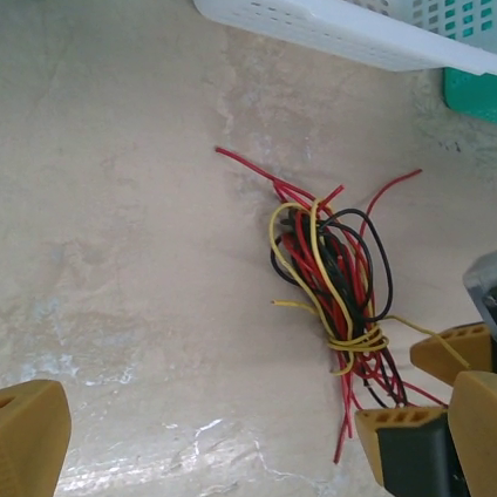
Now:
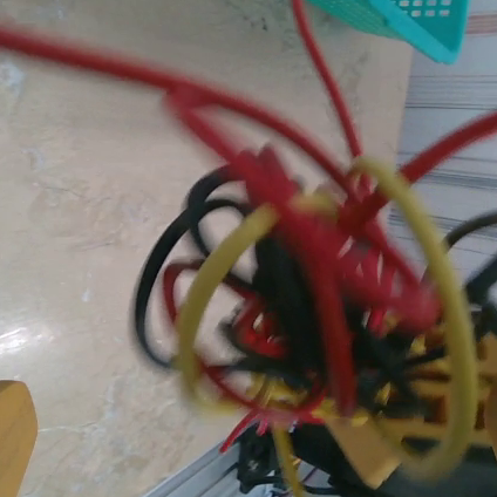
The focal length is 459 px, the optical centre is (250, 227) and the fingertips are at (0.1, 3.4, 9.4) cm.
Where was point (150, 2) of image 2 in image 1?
[366, 141]
